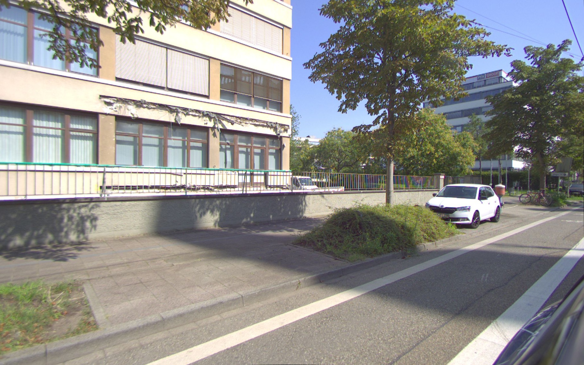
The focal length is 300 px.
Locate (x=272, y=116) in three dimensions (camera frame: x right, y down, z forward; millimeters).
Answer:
(-1101, -4311, 21669)

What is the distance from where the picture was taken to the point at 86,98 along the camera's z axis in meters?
14.5

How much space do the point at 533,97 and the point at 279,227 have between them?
1828cm

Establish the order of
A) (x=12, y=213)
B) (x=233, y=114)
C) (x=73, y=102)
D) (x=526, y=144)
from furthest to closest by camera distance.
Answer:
1. (x=526, y=144)
2. (x=233, y=114)
3. (x=73, y=102)
4. (x=12, y=213)

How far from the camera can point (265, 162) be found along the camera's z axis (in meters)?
21.6

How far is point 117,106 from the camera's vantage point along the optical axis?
1534 cm

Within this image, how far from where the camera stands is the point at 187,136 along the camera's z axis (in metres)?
17.9

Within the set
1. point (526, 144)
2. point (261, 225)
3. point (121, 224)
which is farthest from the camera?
point (526, 144)

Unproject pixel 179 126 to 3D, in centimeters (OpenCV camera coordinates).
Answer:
(-647, -303, 1798)

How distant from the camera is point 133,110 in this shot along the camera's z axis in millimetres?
15840

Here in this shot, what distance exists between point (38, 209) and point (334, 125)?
34654mm

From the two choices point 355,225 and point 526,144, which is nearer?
point 355,225

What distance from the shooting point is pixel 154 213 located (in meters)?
7.93

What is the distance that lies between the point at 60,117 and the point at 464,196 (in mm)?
17725

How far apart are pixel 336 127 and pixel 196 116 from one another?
23455 millimetres

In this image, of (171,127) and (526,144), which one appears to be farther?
(526,144)

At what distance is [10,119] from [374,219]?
621 inches

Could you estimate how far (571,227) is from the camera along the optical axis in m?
9.89

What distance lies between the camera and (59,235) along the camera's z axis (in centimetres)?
665

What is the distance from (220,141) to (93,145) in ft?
22.7

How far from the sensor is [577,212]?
1465 cm

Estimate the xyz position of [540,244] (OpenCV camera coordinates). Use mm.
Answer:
(6019, 1497, 7204)

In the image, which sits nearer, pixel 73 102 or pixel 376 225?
pixel 376 225
